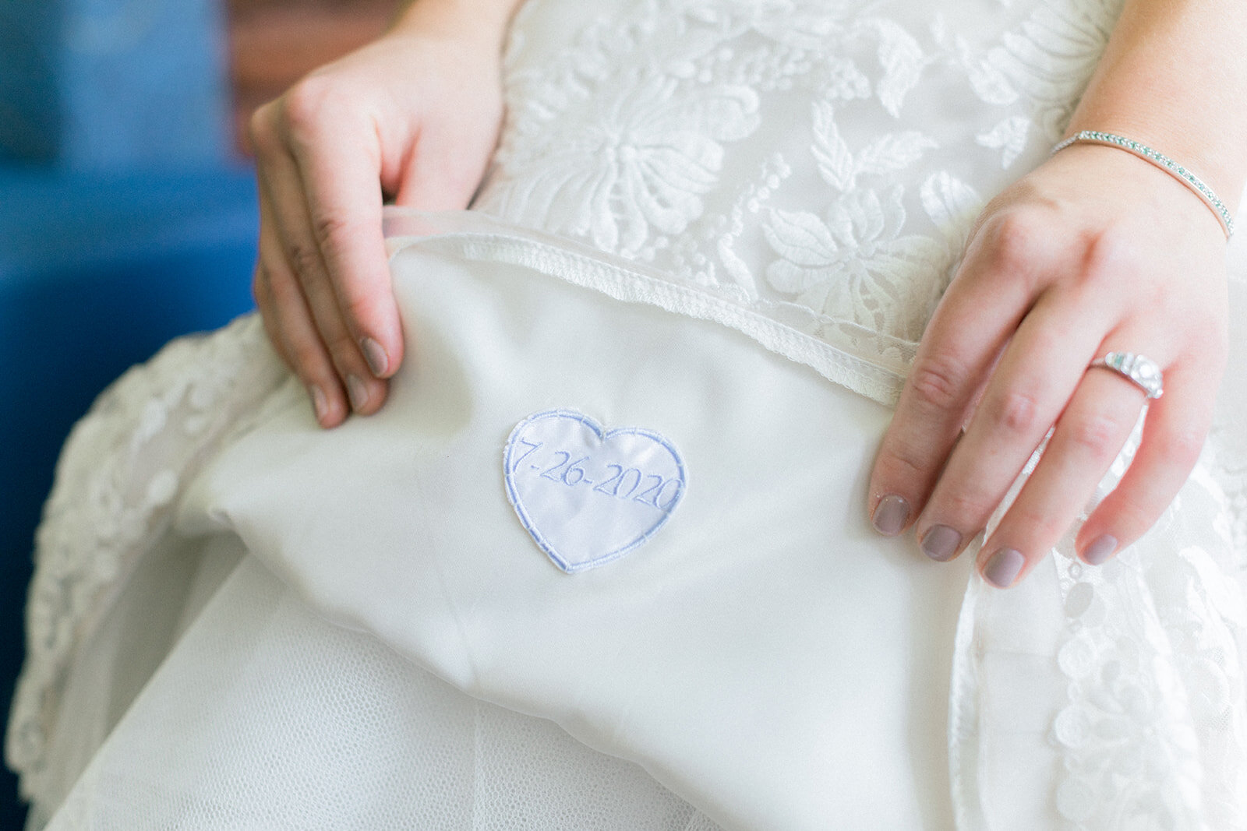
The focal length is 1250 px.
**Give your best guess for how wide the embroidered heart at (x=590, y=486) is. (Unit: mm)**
~61 mm

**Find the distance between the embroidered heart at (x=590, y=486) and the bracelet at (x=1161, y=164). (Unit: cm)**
~22.8 cm

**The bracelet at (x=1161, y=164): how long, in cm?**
~6.1 cm

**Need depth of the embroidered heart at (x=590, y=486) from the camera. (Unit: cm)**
~43.0 cm

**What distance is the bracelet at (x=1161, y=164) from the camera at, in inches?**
~17.1 in

